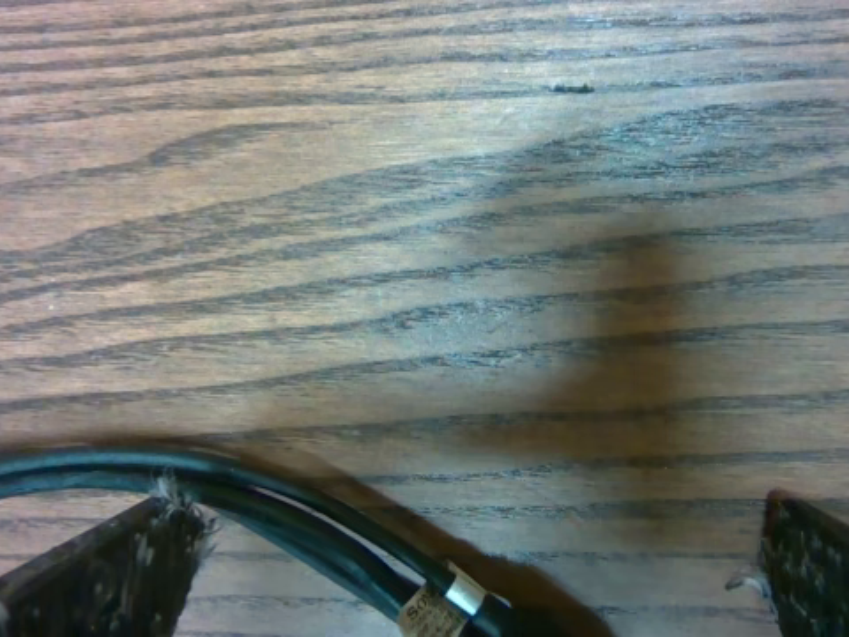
The gripper should point straight at the white tag located at (434, 609). How far must it move in each in-plane direction?
It needs 1.0cm to the left and 1.8cm down.
